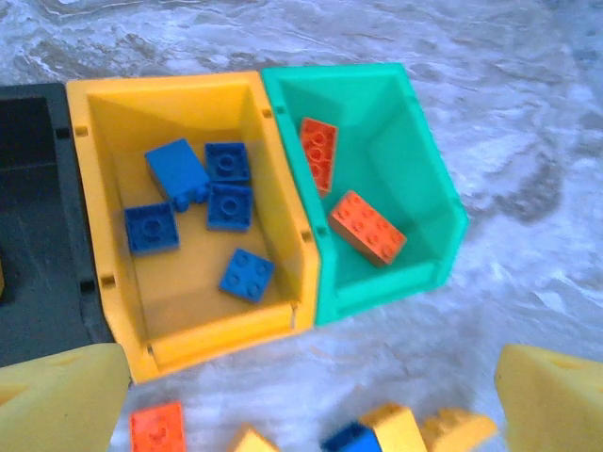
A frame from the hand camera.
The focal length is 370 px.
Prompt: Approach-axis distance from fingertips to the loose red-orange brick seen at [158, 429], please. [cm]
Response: 9 cm

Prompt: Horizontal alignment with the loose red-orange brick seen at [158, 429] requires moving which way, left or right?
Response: Left

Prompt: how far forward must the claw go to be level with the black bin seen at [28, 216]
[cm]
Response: 16 cm

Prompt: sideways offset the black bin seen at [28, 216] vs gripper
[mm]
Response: 199 mm left

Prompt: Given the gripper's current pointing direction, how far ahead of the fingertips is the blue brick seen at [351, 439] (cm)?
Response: 10 cm

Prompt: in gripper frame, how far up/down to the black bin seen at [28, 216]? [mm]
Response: 33 mm down

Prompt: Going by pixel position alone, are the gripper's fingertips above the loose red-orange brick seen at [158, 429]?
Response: Yes

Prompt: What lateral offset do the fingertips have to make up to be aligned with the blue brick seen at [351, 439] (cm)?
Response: 3 cm right

